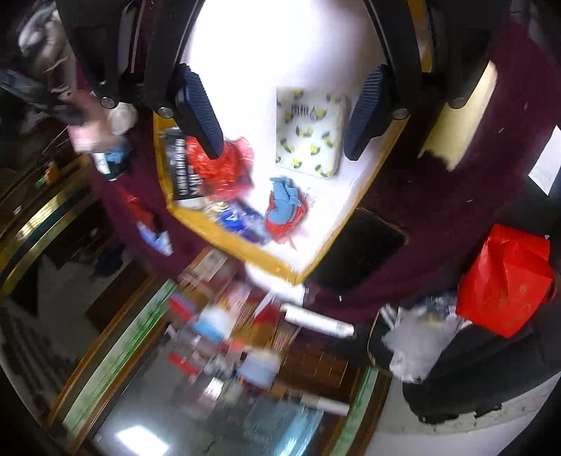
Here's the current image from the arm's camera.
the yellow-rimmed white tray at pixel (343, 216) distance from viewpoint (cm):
17.9
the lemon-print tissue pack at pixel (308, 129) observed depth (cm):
15.5
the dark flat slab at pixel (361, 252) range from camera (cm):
22.9
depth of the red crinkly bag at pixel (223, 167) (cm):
21.3
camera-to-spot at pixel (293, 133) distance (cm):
16.2
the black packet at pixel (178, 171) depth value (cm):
22.5
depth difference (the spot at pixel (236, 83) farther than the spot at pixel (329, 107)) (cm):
3.8
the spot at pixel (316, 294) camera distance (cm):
32.1
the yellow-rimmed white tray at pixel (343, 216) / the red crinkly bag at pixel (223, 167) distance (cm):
12.8
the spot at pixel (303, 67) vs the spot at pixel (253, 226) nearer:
spot at pixel (303, 67)
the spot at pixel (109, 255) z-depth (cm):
239.4
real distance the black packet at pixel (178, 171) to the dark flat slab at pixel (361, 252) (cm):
22.8
